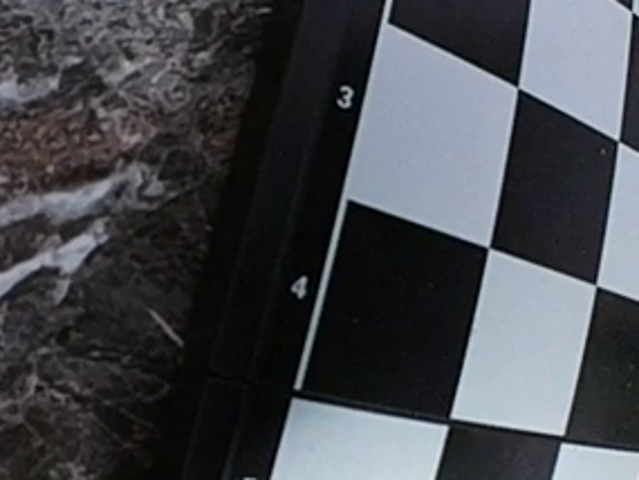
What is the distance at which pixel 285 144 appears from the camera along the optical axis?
0.122m

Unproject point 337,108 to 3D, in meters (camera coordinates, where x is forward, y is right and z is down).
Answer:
(0.124, 0.003, -0.021)

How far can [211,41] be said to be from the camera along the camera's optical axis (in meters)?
0.131

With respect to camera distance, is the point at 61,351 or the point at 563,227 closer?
the point at 61,351

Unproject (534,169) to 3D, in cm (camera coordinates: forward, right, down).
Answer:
(14.6, 4.2, -1.3)

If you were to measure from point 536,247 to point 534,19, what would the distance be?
4.5cm

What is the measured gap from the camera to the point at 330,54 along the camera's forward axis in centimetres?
12.4

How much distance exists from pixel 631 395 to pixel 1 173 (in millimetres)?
137

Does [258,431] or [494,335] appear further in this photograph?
[494,335]

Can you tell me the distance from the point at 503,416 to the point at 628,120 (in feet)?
0.231

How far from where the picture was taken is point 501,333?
0.142 metres

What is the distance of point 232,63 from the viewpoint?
0.435ft

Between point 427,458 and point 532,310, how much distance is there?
3.5 cm

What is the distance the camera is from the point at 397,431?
0.429 feet

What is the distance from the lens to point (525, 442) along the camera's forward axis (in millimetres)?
146

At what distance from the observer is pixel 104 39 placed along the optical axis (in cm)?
12.1

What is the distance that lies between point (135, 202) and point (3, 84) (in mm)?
29

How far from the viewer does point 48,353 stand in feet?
0.386

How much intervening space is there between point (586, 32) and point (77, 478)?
0.133 metres

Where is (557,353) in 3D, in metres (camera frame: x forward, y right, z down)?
(0.149, 0.048, 0.023)

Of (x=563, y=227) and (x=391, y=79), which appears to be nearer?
(x=391, y=79)
